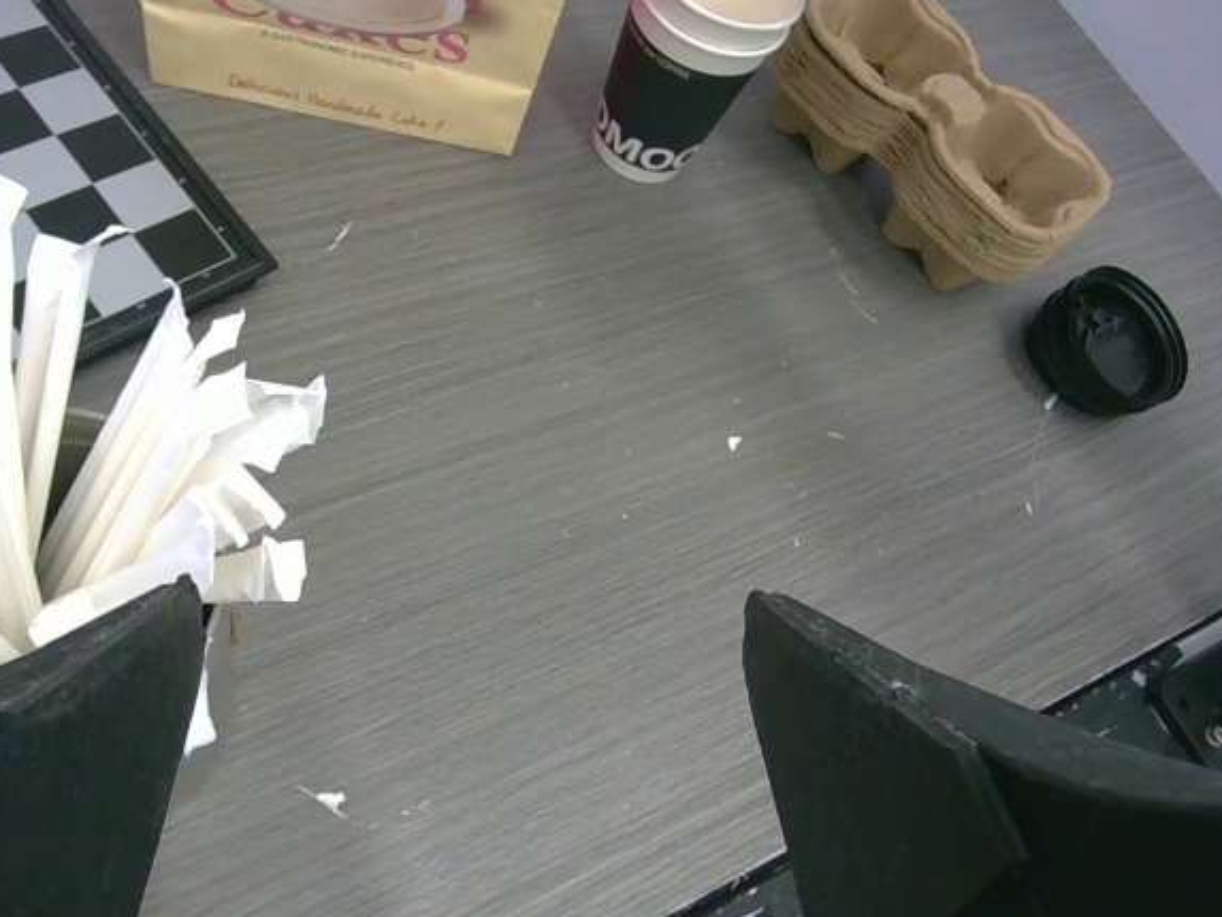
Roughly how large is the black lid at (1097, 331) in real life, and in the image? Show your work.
True size ≈ 9.0 cm
Edges: (1066, 285), (1149, 409)
Size in pixels = √((1149 − 1066)² + (409 − 285)²) = 149 px
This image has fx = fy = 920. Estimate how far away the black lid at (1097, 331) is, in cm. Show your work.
Distance = focal length × true size ÷ size in pixels = 920 × 9.0 ÷ 149 = 55.6 cm
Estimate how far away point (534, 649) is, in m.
0.428
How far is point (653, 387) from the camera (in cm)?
50.6
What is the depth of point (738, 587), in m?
0.466
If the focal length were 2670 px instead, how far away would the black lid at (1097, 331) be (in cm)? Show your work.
Distance = focal length × true size ÷ size in pixels = 2670 × 9.0 ÷ 149 = 161.3 cm
